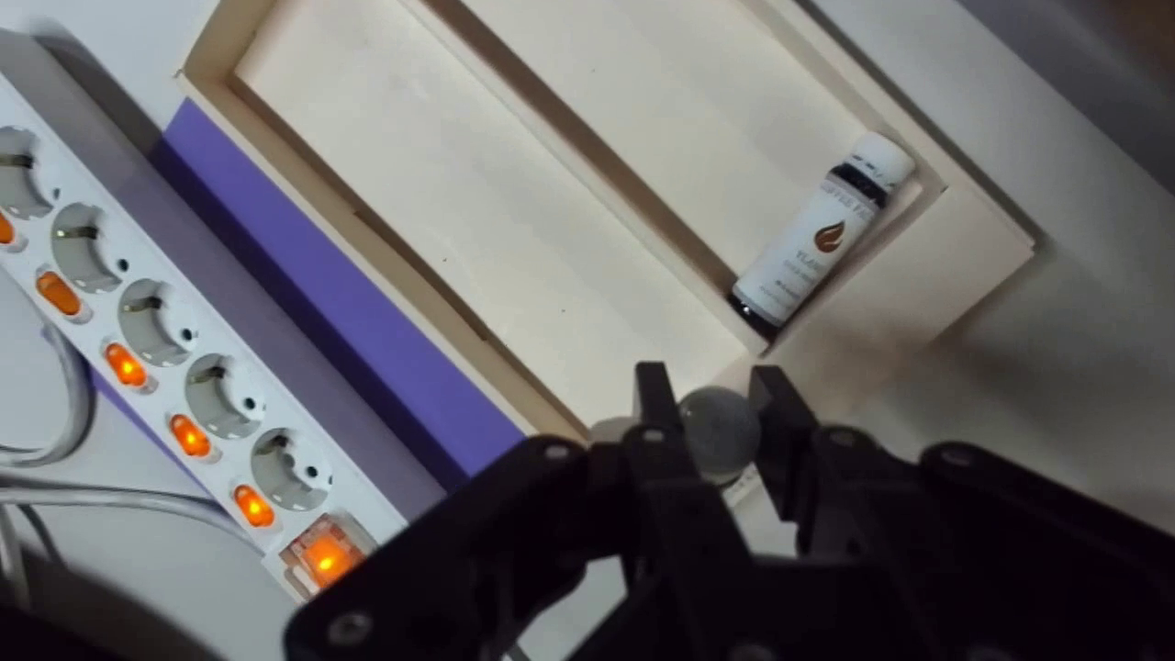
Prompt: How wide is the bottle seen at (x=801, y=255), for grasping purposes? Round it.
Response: about 2 cm

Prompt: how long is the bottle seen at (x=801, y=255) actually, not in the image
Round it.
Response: about 8 cm

